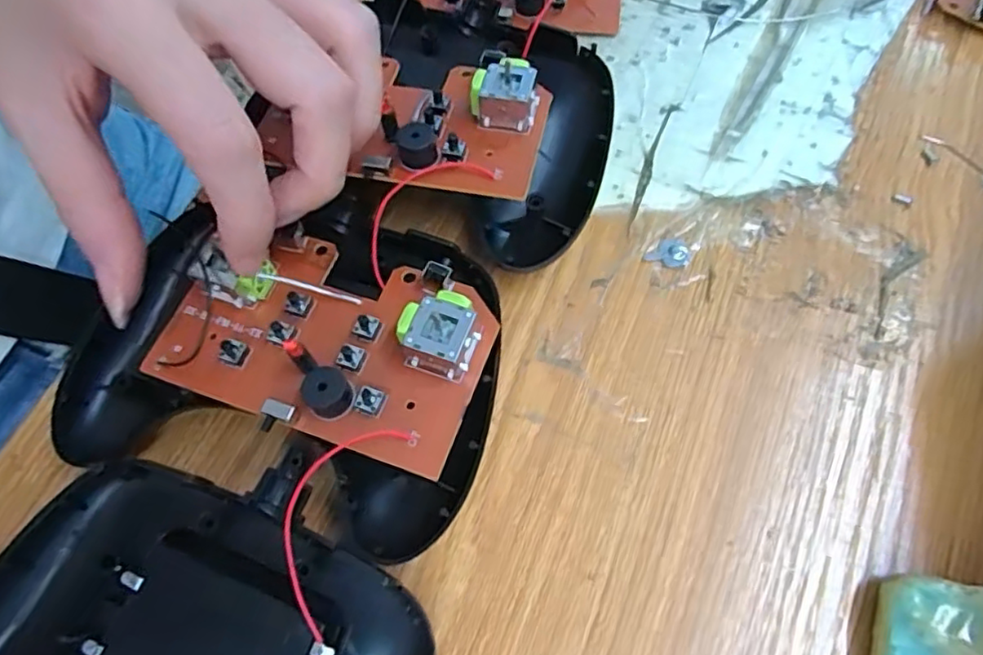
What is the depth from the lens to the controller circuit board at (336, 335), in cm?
17.5
